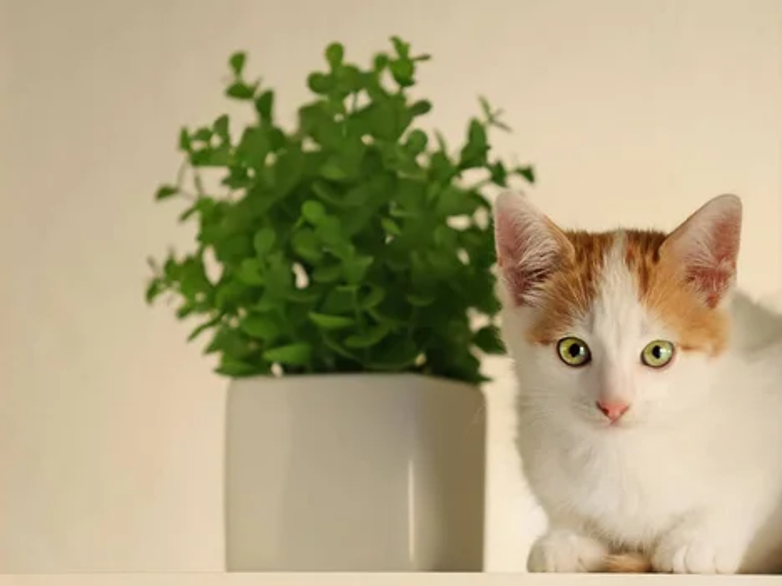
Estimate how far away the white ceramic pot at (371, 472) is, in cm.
95.5
